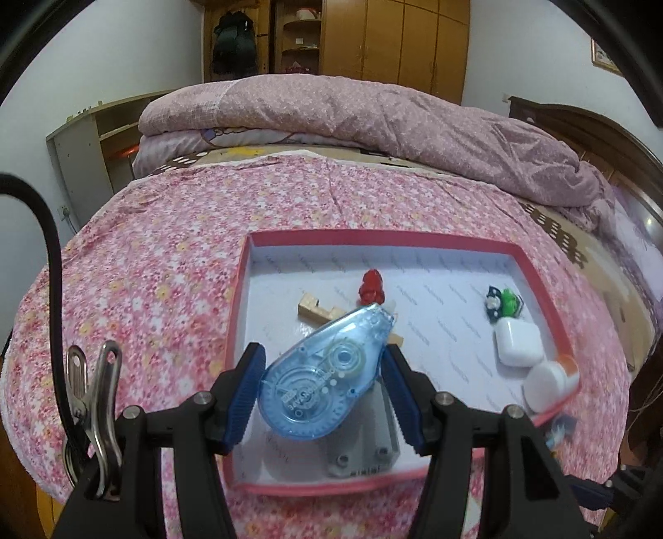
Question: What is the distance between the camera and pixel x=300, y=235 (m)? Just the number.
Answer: 0.195

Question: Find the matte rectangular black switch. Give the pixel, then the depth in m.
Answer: Not in view

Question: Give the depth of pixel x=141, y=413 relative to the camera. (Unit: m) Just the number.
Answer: 0.063

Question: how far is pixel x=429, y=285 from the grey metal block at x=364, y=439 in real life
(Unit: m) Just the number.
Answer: 0.140

